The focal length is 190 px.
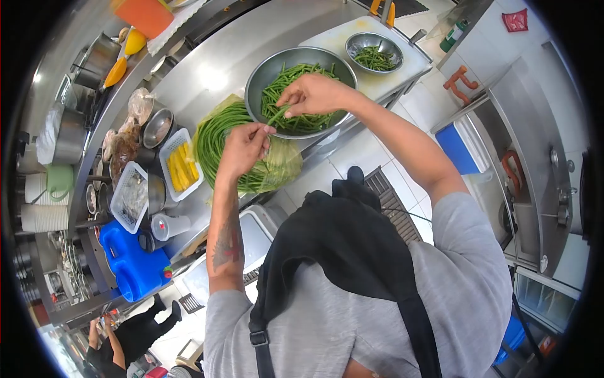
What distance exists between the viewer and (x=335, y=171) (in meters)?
1.385

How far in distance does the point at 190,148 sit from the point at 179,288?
6.062 ft

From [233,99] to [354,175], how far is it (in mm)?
968

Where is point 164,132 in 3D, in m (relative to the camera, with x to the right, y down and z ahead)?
(-0.551, -0.256, 0.604)

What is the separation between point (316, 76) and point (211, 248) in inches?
14.93

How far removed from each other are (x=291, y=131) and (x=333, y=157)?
0.852 meters

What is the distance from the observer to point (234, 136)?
0.318 metres

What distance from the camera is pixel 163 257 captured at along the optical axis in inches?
24.27

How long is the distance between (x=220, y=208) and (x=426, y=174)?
0.367 m

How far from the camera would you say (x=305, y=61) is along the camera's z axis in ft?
1.662

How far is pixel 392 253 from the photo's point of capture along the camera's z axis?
0.228 meters

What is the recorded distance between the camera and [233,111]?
0.565 meters

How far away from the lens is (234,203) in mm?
353

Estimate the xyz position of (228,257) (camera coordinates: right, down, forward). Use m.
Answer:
(-0.149, 0.127, 0.363)

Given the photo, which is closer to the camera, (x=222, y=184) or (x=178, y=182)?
(x=222, y=184)

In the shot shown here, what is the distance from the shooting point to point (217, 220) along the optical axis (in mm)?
337

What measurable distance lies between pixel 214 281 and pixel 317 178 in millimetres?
1151

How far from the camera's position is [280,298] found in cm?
23.8

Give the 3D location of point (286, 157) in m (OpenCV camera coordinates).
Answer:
(-0.043, -0.111, 0.557)
